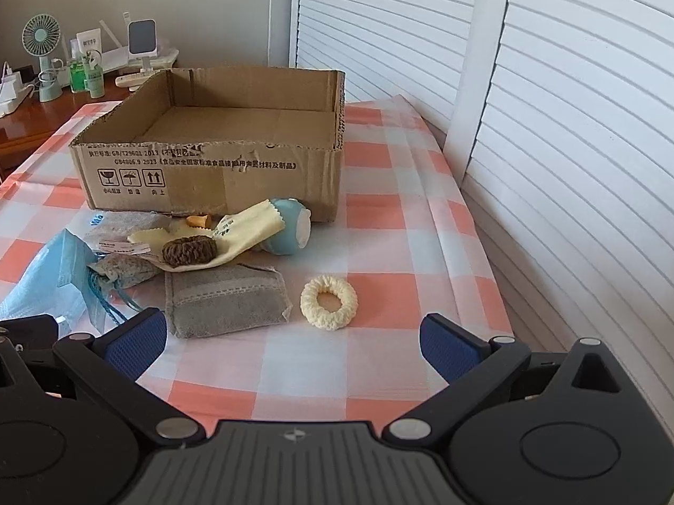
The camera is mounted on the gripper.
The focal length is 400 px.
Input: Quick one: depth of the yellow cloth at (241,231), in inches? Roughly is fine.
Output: 12 inches
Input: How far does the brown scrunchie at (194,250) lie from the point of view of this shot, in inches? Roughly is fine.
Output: 11 inches
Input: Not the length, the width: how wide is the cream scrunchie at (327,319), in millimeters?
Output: 41 millimeters
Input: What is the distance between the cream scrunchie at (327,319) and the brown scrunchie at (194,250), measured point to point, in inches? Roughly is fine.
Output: 4 inches
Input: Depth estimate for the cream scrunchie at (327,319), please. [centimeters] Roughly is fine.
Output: 27 centimeters
